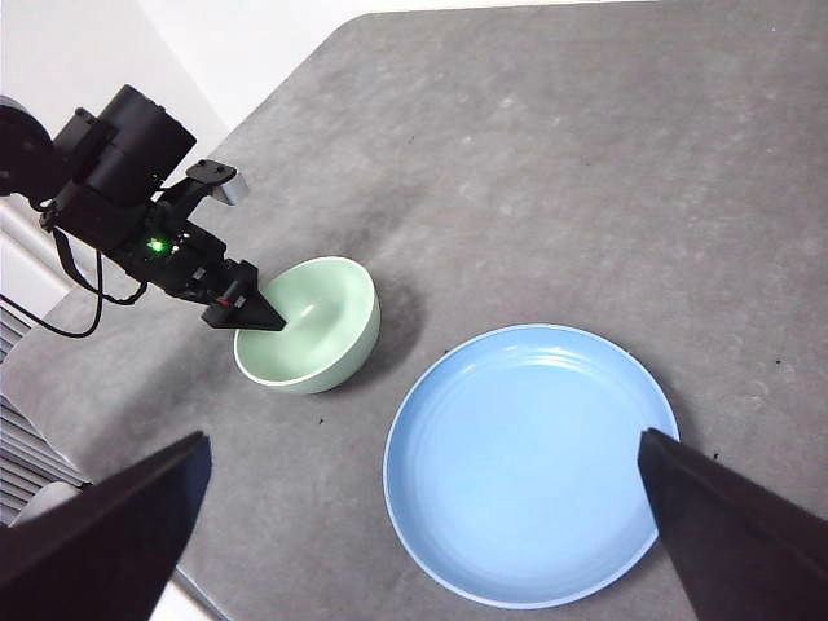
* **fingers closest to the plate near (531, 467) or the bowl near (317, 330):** plate
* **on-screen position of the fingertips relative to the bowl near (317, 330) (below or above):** below
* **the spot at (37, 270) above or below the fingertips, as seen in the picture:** above
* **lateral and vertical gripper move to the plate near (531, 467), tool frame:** 7.3 cm right, then 17.5 cm down
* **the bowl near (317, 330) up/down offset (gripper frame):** 14.9 cm down
